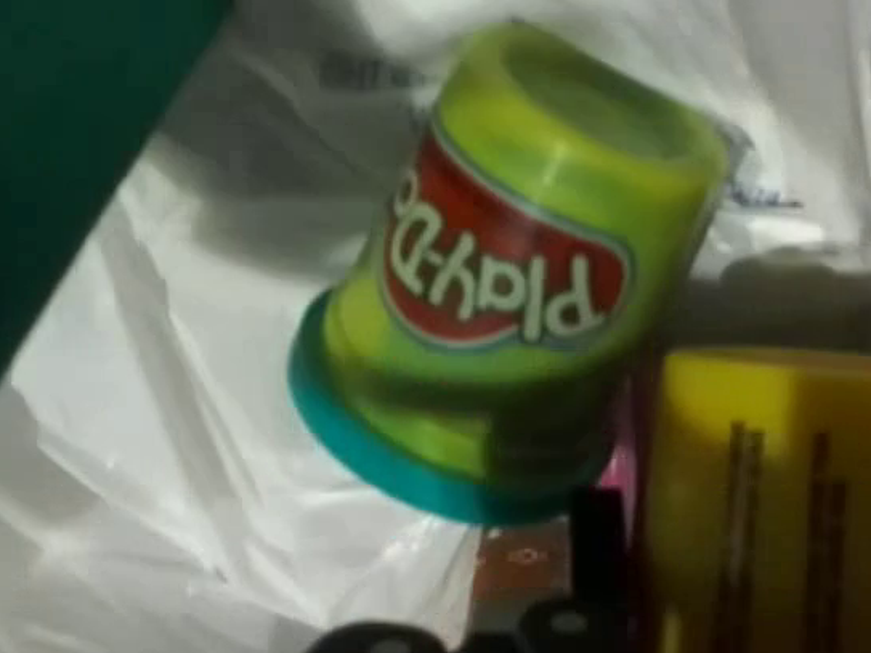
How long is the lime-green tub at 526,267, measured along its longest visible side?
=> 6.4 cm
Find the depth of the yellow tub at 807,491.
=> 13.9 cm
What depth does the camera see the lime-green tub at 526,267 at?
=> 14.4 cm
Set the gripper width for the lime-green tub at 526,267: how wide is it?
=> 3.8 cm
